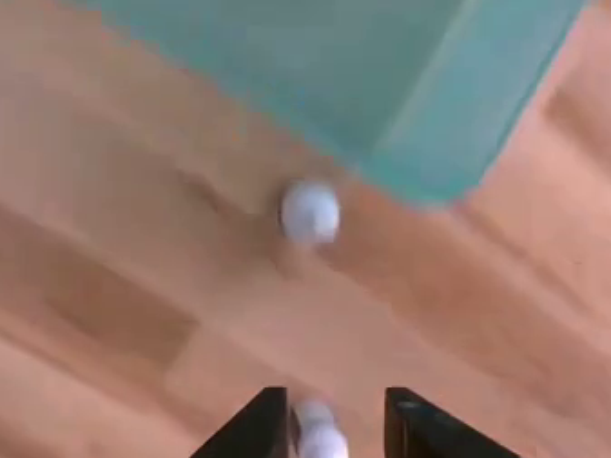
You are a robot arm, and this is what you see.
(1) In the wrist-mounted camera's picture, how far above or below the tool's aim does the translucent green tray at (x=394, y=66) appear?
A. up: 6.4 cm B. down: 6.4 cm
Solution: A
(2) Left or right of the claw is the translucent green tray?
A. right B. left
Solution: A
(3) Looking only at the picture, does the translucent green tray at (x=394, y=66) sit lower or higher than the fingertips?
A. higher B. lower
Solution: A
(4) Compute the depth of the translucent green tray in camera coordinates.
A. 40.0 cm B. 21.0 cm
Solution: B
